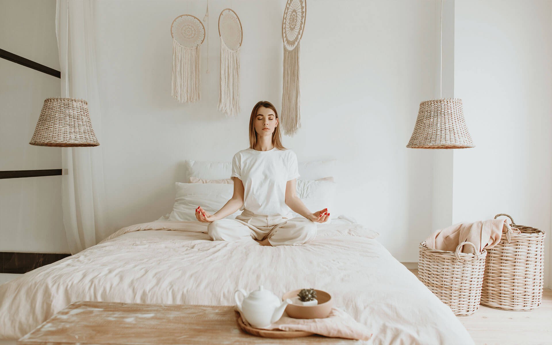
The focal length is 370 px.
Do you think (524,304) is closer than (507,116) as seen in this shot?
Yes

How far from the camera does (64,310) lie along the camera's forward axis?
42.1 inches

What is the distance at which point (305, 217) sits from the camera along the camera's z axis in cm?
211

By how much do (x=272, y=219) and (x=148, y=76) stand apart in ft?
6.04

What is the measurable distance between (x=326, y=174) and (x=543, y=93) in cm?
167

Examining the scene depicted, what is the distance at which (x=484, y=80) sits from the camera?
2.77 m

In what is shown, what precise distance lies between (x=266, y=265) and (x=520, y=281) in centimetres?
174

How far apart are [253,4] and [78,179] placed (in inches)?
78.8

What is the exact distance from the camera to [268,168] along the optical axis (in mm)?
2244

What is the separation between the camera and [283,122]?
3014mm

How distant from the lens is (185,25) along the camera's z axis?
301cm

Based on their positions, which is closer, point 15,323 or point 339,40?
point 15,323

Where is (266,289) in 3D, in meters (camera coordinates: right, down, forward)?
(-0.03, 0.42, 1.34)

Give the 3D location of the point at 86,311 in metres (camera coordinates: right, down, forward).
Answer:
(-0.54, 0.39, 1.06)

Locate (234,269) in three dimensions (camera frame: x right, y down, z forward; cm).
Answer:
(-16, 38, 145)

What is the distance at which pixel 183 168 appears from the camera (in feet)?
10.5

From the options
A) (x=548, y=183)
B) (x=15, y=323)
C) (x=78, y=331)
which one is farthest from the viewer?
(x=548, y=183)

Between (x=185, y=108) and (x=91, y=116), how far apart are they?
0.74m

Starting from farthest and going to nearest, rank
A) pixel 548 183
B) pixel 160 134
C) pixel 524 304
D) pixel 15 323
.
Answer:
pixel 160 134, pixel 548 183, pixel 524 304, pixel 15 323

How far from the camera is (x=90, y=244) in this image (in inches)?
117

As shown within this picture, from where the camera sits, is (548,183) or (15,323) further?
(548,183)

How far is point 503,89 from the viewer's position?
275 cm

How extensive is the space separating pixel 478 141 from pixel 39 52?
3365 mm
